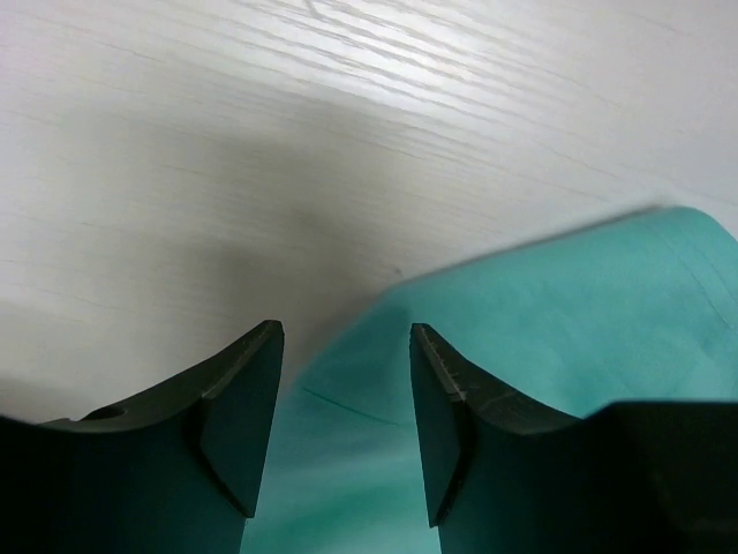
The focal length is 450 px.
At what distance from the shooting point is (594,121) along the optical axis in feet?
0.487

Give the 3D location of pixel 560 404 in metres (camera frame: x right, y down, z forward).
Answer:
(0.080, 0.049, 0.180)

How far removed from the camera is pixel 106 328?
0.530ft

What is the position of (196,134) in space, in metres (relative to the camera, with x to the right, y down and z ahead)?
(-0.051, -0.046, 0.141)

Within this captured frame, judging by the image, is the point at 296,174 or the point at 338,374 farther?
the point at 338,374

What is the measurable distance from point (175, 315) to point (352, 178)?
0.080m

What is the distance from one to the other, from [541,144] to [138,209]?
135 millimetres

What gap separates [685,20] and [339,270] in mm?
135

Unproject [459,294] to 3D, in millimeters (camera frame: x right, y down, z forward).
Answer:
(36, 5, 163)

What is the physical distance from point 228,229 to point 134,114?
0.145 ft

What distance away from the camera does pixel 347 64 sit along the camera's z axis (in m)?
0.137

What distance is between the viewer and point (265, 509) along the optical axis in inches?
7.59

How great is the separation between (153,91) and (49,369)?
0.109 meters

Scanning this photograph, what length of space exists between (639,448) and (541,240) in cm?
13.9

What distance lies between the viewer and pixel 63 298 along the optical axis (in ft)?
0.514

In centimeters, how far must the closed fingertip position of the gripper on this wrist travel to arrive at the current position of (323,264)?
2.6

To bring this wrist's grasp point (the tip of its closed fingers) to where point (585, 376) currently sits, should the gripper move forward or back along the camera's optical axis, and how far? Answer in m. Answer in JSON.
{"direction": "forward", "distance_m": 0.027}

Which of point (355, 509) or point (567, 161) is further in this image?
point (355, 509)

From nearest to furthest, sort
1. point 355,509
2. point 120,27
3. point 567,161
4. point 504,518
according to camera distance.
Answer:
1. point 504,518
2. point 120,27
3. point 567,161
4. point 355,509

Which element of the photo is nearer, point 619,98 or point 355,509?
point 619,98

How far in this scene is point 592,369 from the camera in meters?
0.175

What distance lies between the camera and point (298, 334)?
0.168 meters

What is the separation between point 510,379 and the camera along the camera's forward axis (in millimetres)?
174

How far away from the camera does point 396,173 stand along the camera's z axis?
5.90 inches

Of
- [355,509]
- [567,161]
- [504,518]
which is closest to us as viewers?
[504,518]

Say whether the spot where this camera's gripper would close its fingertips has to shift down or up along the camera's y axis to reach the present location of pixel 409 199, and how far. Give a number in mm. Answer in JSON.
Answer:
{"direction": "up", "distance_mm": 44}

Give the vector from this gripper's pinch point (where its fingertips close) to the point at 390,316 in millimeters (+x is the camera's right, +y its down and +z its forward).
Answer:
(16, -4, 16)
